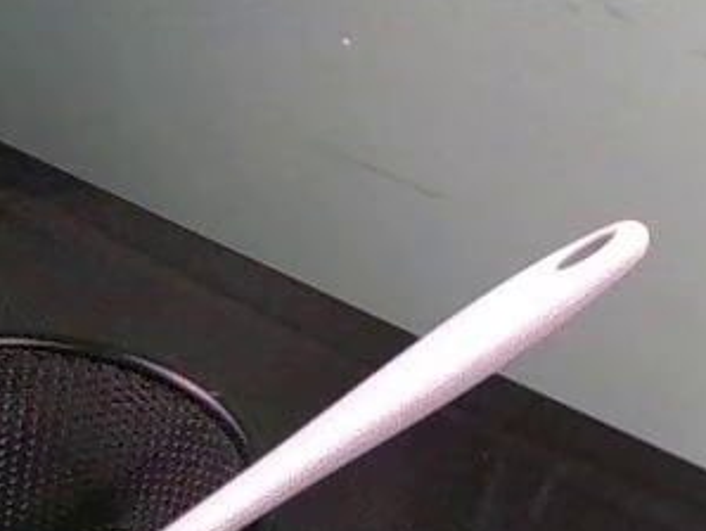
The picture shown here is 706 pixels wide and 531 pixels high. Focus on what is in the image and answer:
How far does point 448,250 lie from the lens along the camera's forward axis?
777 millimetres

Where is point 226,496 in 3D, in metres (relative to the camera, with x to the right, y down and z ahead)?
(-0.023, 0.044, 0.180)

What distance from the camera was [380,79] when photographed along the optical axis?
754 mm

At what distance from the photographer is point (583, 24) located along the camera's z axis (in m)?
0.670

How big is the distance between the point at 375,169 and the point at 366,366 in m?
0.389

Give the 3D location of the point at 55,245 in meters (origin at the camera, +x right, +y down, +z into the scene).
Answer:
(-0.133, -0.009, 0.446)

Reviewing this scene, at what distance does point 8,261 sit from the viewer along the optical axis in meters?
0.428

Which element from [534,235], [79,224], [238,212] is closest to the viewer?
[79,224]

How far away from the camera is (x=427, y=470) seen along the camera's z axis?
0.366m

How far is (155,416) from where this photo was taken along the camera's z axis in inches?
8.53

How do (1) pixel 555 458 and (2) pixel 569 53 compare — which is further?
(2) pixel 569 53

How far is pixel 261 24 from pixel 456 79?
17.1cm

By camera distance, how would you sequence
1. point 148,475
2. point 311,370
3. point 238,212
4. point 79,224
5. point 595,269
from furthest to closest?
point 238,212
point 79,224
point 311,370
point 148,475
point 595,269

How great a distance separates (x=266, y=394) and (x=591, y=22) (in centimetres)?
41.9

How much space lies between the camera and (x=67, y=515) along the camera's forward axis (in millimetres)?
233

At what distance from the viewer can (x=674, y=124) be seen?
66.4 cm

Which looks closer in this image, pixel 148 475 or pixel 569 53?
pixel 148 475

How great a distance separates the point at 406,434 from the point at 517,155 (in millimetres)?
392

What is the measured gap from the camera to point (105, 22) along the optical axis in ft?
2.786

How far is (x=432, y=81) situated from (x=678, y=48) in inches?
7.53

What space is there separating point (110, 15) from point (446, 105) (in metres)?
0.312

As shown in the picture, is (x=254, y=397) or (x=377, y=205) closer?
(x=254, y=397)

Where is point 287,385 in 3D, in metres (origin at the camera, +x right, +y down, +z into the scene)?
(-0.026, 0.050, 0.392)
